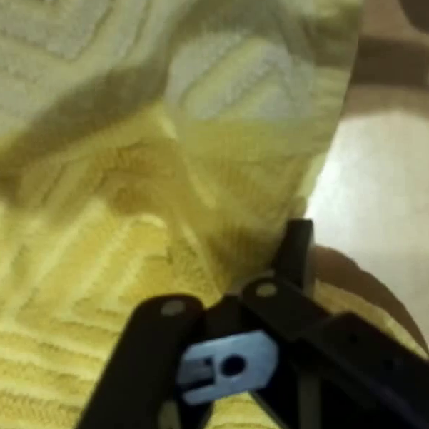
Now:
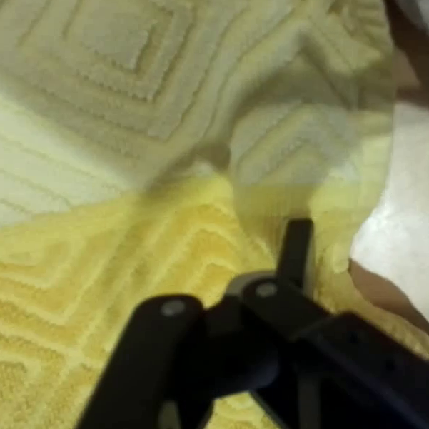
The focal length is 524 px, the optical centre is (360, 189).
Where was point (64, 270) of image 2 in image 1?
out of view
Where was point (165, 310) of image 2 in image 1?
on the gripper
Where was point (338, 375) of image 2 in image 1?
on the gripper
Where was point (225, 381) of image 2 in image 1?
on the gripper
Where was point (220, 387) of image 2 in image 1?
on the gripper
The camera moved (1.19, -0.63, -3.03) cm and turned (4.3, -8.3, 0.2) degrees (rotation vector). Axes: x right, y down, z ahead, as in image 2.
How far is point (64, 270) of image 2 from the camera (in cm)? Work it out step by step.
Same point in image 1: out of view, so can't triangulate
Depth ≈ 17.1 cm
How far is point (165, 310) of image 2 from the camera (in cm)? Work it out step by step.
Same point in image 1: it moves with the camera, so can't triangulate
Depth ≈ 10.5 cm
